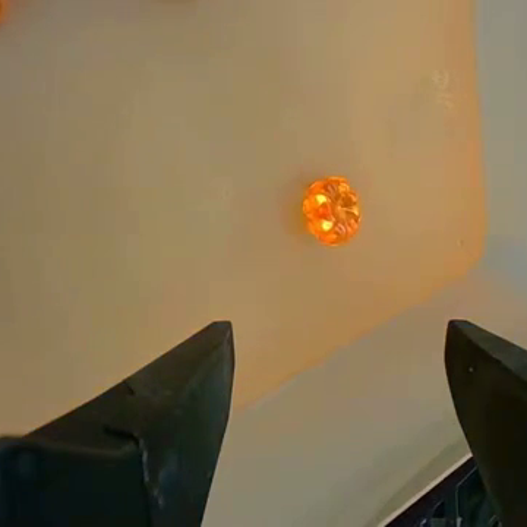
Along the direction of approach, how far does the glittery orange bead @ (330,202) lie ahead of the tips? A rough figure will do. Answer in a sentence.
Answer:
Ignoring sideways offset, the glittery orange bead @ (330,202) is ahead of the fingertips along the tool axis by 7 centimetres.
